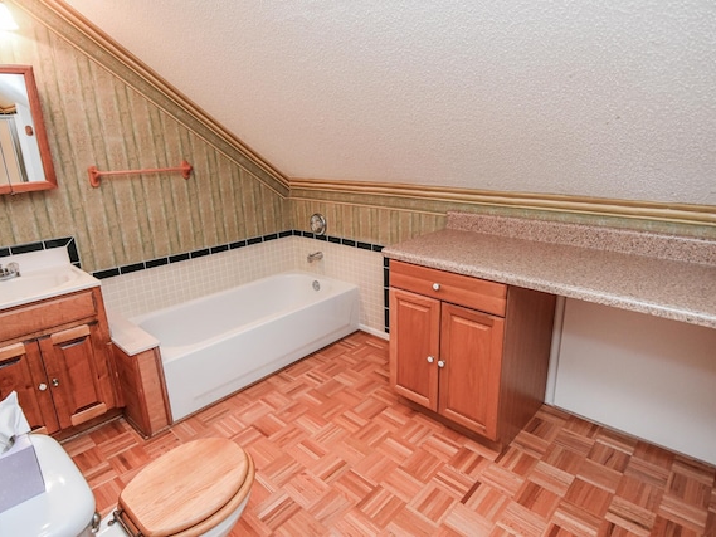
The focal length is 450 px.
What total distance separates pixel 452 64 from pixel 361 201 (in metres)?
1.51

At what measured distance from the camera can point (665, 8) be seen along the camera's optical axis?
1078mm

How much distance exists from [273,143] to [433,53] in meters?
1.53

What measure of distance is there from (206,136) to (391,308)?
166 cm

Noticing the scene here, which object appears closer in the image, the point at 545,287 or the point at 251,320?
the point at 545,287

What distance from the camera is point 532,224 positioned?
2.20 metres

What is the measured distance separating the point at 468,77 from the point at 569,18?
403 mm

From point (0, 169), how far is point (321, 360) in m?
2.00

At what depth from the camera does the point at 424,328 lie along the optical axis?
7.06 ft

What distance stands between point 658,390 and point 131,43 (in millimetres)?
3053

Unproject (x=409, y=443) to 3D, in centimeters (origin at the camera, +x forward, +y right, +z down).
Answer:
(216, 25, 84)

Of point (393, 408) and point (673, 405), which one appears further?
point (393, 408)

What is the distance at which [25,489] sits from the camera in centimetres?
104

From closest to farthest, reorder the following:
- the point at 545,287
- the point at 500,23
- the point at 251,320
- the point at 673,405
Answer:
1. the point at 500,23
2. the point at 545,287
3. the point at 673,405
4. the point at 251,320

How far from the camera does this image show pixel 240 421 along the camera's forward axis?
2.32 m

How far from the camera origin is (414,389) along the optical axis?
229 centimetres

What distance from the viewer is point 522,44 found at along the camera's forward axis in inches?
52.7

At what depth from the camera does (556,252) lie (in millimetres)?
2020

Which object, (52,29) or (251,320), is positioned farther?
(251,320)

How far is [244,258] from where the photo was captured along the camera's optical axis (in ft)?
10.7

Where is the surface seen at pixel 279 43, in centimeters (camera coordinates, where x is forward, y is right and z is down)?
(177, -31, -89)

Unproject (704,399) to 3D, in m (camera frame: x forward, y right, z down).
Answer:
(1.92, 1.44, 0.55)

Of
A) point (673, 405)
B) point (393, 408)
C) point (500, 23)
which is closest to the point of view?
point (500, 23)
